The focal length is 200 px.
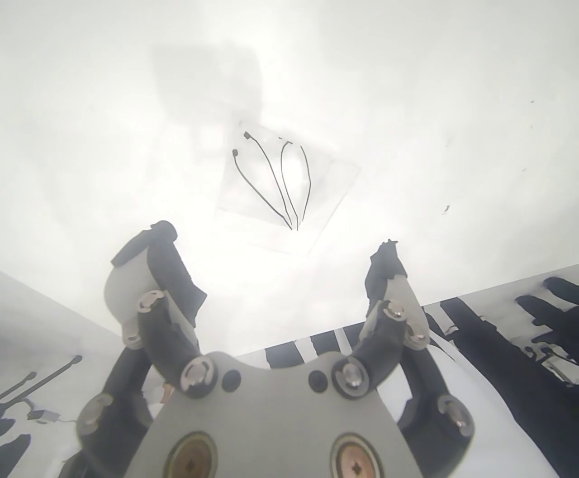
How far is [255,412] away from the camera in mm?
53

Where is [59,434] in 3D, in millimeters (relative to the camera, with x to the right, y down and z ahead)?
(-2587, 2333, 2385)

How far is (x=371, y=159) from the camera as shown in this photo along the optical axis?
0.187 m

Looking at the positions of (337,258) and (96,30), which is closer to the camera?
(96,30)

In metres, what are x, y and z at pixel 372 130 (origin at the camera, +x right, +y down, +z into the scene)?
(0.080, -0.091, 0.172)

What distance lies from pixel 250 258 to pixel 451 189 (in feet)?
0.768

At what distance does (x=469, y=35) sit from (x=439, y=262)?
24.9cm

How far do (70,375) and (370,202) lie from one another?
2.764m

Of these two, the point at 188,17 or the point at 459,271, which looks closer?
the point at 188,17

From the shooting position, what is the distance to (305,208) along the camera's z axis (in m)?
0.211

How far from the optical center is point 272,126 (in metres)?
0.163

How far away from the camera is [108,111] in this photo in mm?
146

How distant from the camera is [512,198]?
0.233 m

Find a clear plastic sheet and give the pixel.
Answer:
(334, 181)

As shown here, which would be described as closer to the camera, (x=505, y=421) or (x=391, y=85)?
(x=391, y=85)

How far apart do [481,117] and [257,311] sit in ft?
1.101

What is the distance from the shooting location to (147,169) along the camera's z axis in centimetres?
17.2

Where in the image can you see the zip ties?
(277,181)

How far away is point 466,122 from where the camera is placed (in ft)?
0.580
